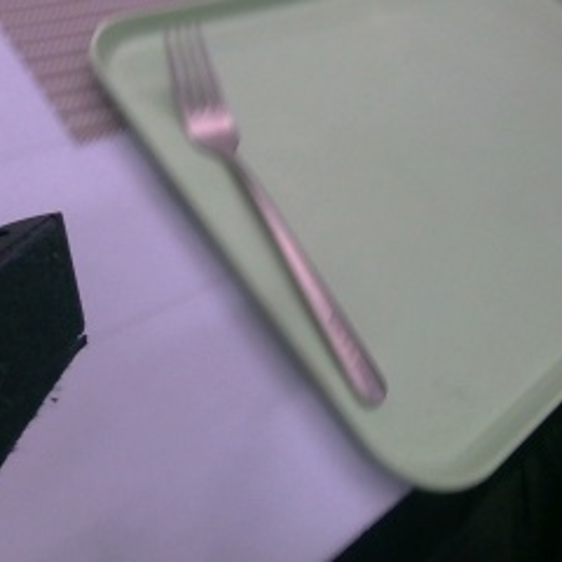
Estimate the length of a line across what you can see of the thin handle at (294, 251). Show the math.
True span ≈ 12.0 cm
Endpoints: (249, 168), (377, 403)
Apparent span = √((377 - 249)² + (403 - 168)²) = 268 px
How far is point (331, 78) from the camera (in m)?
0.286
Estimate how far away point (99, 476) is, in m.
0.160
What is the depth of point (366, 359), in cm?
20.2
